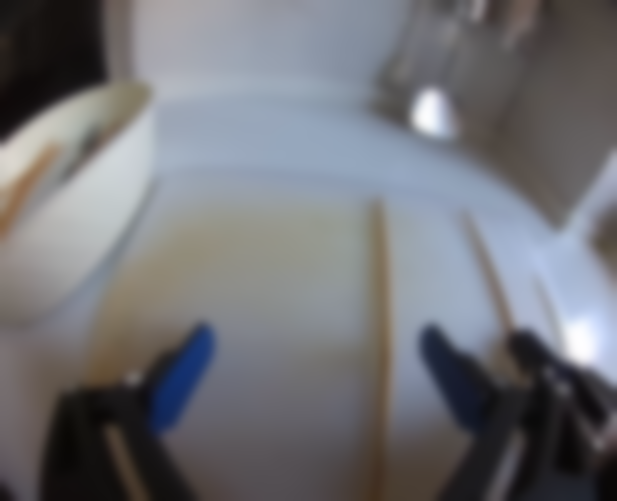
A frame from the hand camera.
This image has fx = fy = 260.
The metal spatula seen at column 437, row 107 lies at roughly 12.6 in from the camera.
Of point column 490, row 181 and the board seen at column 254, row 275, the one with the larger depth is point column 490, row 181.
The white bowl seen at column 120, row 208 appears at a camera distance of 5.5 in.
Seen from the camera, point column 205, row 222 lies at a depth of 6.6 in.
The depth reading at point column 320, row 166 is 9.6 in.
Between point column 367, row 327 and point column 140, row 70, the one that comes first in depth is point column 367, row 327.
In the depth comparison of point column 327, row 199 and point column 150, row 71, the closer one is point column 327, row 199.
